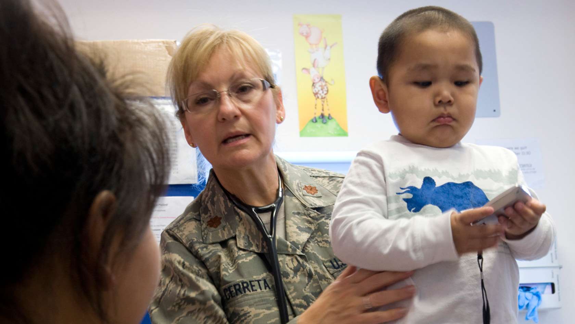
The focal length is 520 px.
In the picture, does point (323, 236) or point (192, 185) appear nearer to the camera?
point (323, 236)

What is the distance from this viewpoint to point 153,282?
0.78 m

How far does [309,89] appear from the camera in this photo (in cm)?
295

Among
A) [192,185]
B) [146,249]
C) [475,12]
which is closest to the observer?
[146,249]

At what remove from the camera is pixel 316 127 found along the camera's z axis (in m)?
2.94

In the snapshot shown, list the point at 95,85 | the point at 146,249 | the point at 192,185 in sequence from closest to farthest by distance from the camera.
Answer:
the point at 95,85
the point at 146,249
the point at 192,185

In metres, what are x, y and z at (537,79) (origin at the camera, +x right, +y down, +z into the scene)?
(1.53, -0.50, 3.19)

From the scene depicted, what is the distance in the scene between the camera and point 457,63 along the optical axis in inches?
45.8

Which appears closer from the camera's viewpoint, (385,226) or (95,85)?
(95,85)

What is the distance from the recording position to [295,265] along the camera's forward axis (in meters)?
1.45

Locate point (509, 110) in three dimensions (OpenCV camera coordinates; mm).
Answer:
(1343, -308, 3158)

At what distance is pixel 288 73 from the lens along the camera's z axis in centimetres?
295

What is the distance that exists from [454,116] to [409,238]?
319 millimetres

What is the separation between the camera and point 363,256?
1081 millimetres

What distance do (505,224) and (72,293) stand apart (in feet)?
2.67

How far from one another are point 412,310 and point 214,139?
0.74 metres

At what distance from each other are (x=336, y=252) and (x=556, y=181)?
2513 millimetres

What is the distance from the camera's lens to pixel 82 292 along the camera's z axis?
646mm

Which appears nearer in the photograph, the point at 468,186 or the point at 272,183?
the point at 468,186

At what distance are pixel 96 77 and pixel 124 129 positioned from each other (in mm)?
68

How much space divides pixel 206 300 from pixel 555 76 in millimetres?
2782

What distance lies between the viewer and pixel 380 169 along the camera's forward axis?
3.84 feet

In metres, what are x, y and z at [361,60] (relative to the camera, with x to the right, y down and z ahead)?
(0.43, -0.58, 3.02)
